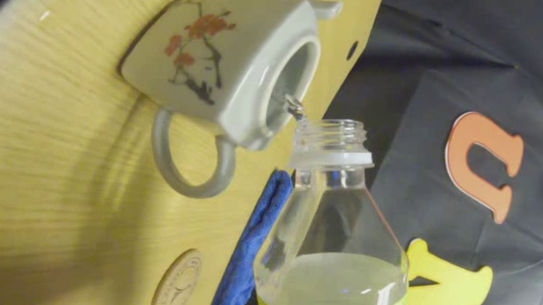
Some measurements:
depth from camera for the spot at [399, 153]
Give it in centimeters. I'd say 68cm.
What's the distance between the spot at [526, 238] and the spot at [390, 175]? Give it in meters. Looks like 0.54m.
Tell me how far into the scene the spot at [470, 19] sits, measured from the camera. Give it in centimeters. Close to 61cm.
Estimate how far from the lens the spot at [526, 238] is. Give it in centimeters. 58cm.
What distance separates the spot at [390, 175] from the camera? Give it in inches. The camera is 26in from the spot at [390, 175].
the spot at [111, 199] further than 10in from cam No
